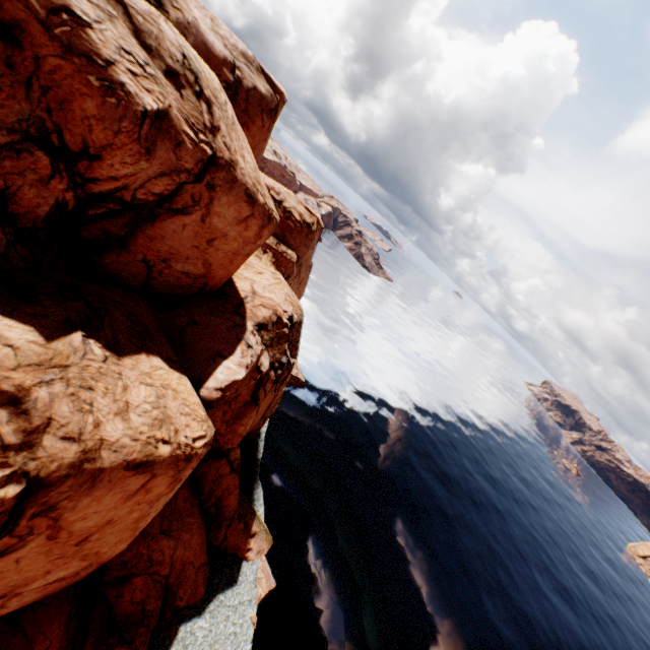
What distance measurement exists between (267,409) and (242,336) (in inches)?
428

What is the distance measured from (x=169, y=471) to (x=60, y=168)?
13341 millimetres

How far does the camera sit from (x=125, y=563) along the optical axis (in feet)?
56.3

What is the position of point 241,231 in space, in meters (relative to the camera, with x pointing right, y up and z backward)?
(-5.64, 6.32, -21.88)

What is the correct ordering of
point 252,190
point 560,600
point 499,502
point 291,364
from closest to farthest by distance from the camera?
point 252,190
point 291,364
point 560,600
point 499,502

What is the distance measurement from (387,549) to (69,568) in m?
33.5

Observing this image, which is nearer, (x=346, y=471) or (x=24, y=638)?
(x=24, y=638)

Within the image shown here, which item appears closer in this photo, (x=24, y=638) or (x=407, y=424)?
(x=24, y=638)

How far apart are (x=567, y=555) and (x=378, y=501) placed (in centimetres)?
5609

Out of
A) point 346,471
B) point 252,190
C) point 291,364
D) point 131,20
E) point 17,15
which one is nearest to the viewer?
point 17,15

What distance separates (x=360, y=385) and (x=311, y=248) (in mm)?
27687

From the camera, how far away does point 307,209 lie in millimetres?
45125

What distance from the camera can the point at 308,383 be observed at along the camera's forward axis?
167 ft

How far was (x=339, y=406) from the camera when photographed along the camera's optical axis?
5197 centimetres

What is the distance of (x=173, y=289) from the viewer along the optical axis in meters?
21.9

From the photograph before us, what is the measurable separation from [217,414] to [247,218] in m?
13.1

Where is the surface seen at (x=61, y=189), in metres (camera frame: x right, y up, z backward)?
(-10.55, 5.43, -13.02)

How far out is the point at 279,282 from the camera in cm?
2980

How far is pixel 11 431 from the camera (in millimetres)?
9570

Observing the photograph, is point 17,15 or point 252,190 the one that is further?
point 252,190

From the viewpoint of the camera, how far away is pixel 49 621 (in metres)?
14.8

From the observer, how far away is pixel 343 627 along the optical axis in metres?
28.1

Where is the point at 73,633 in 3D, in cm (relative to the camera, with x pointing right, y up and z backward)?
(-1170, -1435, -1512)
